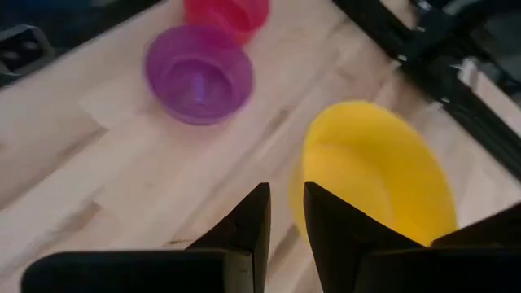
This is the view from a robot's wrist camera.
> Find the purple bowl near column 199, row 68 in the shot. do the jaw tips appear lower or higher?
lower
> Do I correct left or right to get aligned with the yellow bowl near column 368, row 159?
right
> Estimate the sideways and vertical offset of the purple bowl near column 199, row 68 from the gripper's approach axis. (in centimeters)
10 left; 3 up
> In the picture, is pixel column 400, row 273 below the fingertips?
yes
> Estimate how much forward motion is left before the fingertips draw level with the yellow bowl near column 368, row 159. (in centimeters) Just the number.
11
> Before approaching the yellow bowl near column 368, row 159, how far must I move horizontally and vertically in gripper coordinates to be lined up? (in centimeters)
8 right; 3 down
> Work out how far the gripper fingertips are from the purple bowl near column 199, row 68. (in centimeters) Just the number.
28
